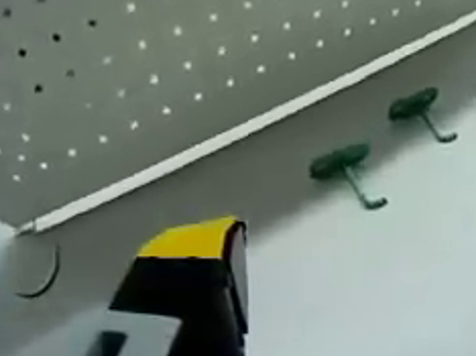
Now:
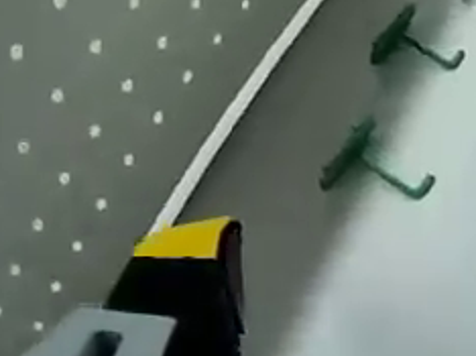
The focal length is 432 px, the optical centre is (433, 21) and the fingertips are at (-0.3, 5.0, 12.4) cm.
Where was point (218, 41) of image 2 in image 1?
[261, 71]
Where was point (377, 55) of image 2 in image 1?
[394, 113]
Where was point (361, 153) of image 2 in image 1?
[345, 166]
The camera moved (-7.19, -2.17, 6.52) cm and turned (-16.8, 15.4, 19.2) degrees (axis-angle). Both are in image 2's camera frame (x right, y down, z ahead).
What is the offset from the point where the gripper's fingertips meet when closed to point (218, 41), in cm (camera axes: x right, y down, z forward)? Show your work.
In image 1: (261, 71)
Lens distortion: too large to triangulate
Estimated depth ≈ 20.4 cm
Right of the camera ≈ -11.1 cm
Down from the camera ≈ 1.0 cm
Offset = (right, down, depth) − fingertips = (-11.1, 1.0, 20.4) − (-0.3, 5.0, 12.4) = (-10.8, -4.0, 8.0) cm
Between the fingers? no
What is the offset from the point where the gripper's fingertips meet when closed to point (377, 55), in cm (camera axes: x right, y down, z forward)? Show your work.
In image 1: (394, 113)
Lens distortion: small
Corrected for the turn = (394, 113) rotated by (16.8, -15.4, -19.2) degrees = (288, 16)
Shift in x = 288 − 377 = -89 px
Pixels from centre = 288 − 433 = -145 px
Depth = (focal length × move right − pixels from centre × move ahead) ÷ shift = (432 × (-7.19) − (-145) × 6.52) ÷ (-89) = (-3106.08 − (-945.4)) ÷ (-89) = -2160.68 ÷ (-89) = 24.3 cm
Right of the camera = (x − centre x) × depth ÷ focal length = (377 − 433) × 24.3 ÷ 432 = -3.1 cm
Down from the camera = (y − centre y) × depth ÷ focal length = (55 − 21) × 24.3 ÷ 432 = 1.9 cm
Offset = (right, down, depth) − fingertips = (-3.1, 1.9, 24.3) − (-0.3, 5.0, 12.4) = (-2.8, -3.1, 11.9) cm
Between the fingers? no
